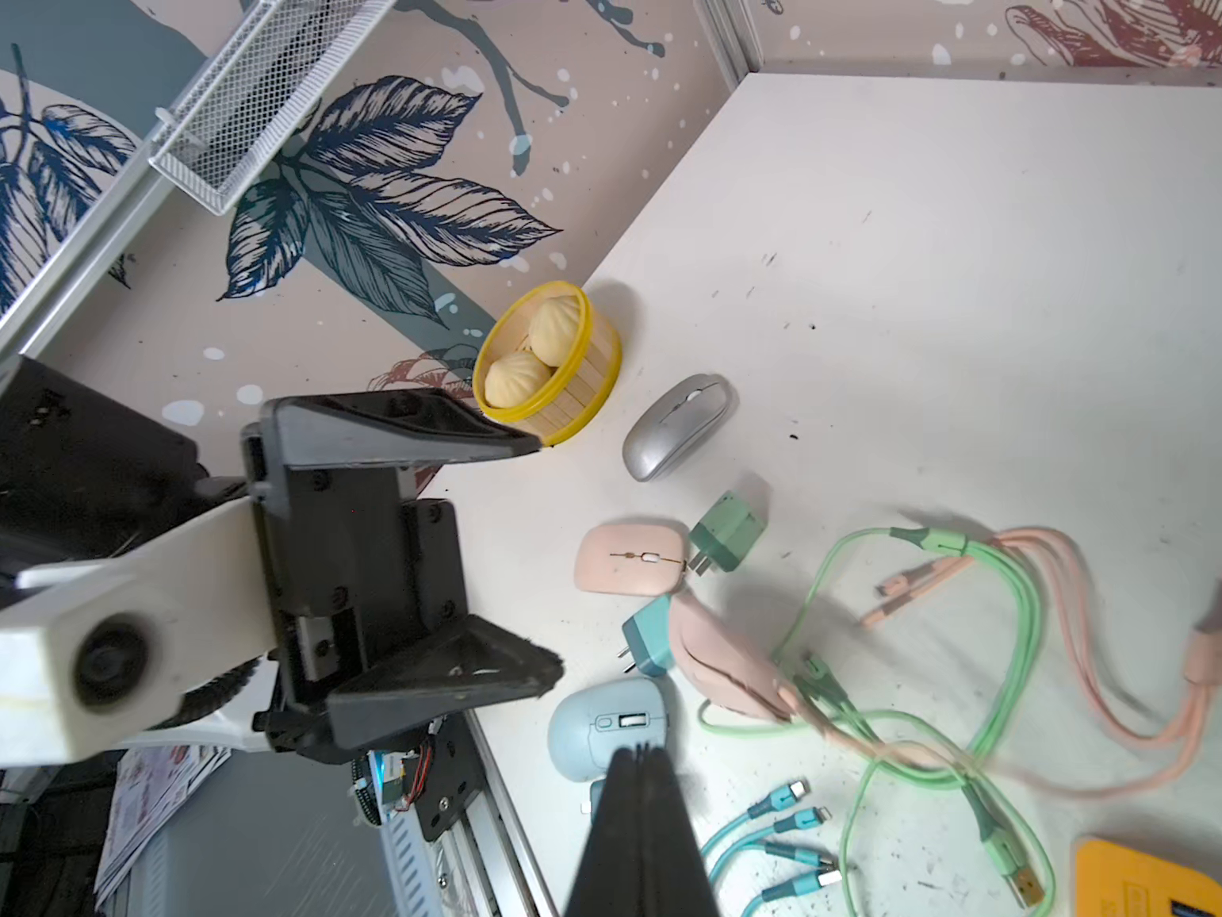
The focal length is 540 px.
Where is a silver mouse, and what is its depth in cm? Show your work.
Pixel: (688, 411)
Edge pixels: (627, 468), (723, 379)
Apparent span = √((723 − 627)² + (468 − 379)²) = 131 px
True span ≈ 11.5 cm
Depth = focal length × true span / apparent span = 540 × 11.5 / 131 = 47.4 cm
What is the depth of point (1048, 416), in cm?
33.7
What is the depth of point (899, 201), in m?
0.468
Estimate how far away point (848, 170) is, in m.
0.514
